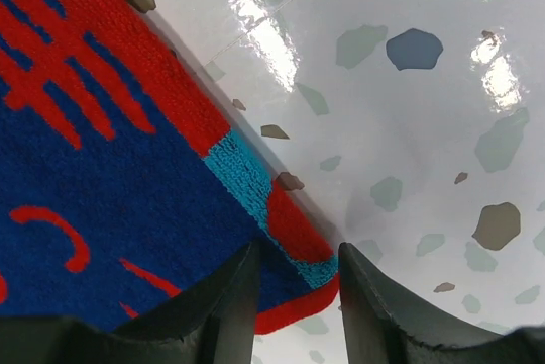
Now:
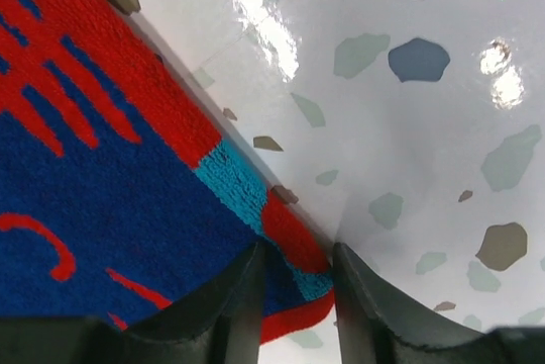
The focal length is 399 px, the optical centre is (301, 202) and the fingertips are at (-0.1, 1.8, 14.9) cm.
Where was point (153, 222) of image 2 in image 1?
[164, 212]
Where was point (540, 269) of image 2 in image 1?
[533, 247]
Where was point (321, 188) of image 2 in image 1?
[325, 174]
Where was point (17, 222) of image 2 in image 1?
[35, 215]
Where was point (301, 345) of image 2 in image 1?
[307, 331]
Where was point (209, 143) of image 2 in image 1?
[219, 132]
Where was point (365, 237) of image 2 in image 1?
[367, 219]
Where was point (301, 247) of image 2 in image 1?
[305, 236]
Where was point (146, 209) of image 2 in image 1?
[158, 199]
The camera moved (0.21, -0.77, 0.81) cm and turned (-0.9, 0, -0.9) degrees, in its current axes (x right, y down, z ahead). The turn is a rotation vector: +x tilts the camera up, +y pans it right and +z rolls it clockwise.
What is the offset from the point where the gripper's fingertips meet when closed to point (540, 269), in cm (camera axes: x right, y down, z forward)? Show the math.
In image 1: (533, 247)
Lens distortion: small
Without the rotation = (533, 247) rotated by (0.9, 0, 0.9) degrees = (532, 244)
Shift in y = 244 − 269 = -25 px
Pixels from centre = 244 − 202 = 42 px
Depth = (focal length × move down − pixels from centre × move ahead) ÷ shift = (399 × (-0.77) − 42 × 0.81) ÷ (-25) = (-307.23 − 34.02) ÷ (-25) = -341.25 ÷ (-25) = 13.7 cm
Right of the camera ≈ 8.4 cm
Down from the camera ≈ 2.3 cm
Offset = (right, down, depth) − fingertips = (8.4, 2.3, 13.7) − (-0.1, 1.8, 14.9) = (8.5, 0.5, -1.2) cm
Would the fingertips close on that exact spot? no
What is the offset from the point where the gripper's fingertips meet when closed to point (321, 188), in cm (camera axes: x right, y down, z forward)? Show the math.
In image 1: (325, 174)
Lens distortion: small
Without the rotation = (325, 174) rotated by (0.9, 0, 0.9) degrees = (326, 168)
Shift in y = 168 − 188 = -20 px
Pixels from centre = 168 − 202 = -34 px
Depth = (focal length × move down − pixels from centre × move ahead) ÷ shift = (399 × (-0.77) − (-34) × 0.81) ÷ (-20) = (-307.23 − (-27.54)) ÷ (-20) = -279.69 ÷ (-20) = 14.0 cm
Right of the camera = (x − centre x) × depth ÷ focal length = (321 − 301) × 14.0 ÷ 399 = 0.7 cm
Down from the camera = (y − centre y) × depth ÷ focal length = (188 − 202) × 14.0 ÷ 399 = -0.5 cm
Offset = (right, down, depth) − fingertips = (0.7, -0.5, 14.0) − (-0.1, 1.8, 14.9) = (0.8, -2.3, -0.9) cm
Would the fingertips close on that exact spot? no
